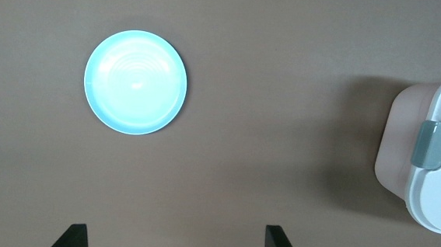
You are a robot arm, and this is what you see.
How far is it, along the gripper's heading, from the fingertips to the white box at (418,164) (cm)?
24.2

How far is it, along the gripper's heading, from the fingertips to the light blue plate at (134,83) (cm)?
39.8

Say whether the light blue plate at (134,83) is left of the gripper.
Yes

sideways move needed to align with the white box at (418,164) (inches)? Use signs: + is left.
-12.3

